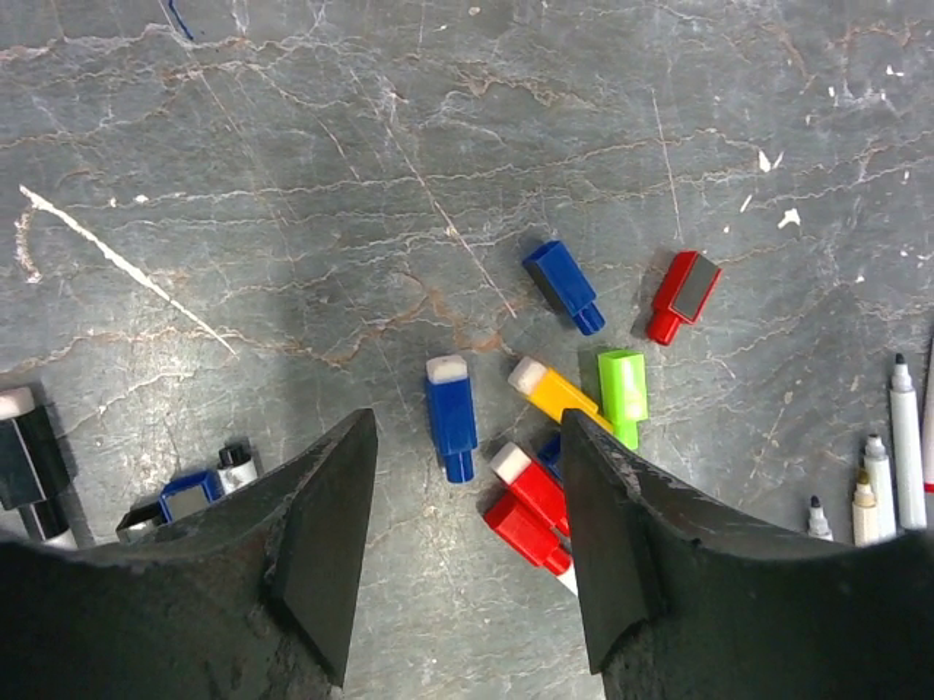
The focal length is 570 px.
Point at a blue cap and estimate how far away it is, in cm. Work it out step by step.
Position in the image: (552, 269)
Endpoints: (538, 247), (595, 332)
Size in pixels = √((595 - 538)² + (332 - 247)²) = 102 px
Actual size ≈ 3.5 cm
Distance from the camera = focal length · actual size / size in pixels = 570 · 3.5 / 102 = 19.6 cm
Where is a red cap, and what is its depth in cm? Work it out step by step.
Position in the image: (511, 518)
Endpoints: (518, 551), (544, 523)
Size in pixels = √((544 - 518)² + (551 - 523)²) = 38 px
Actual size ≈ 1.3 cm
Distance from the camera = focal length · actual size / size in pixels = 570 · 1.3 / 38 = 19.5 cm
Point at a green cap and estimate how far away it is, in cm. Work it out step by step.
Position in the image: (620, 365)
Endpoints: (602, 401), (645, 398)
Size in pixels = √((645 - 602)² + (401 - 398)²) = 43 px
Actual size ≈ 1.4 cm
Distance from the camera = focal length · actual size / size in pixels = 570 · 1.4 / 43 = 18.6 cm
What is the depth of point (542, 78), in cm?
18.6
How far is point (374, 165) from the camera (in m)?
0.17
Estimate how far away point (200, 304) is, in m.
0.16
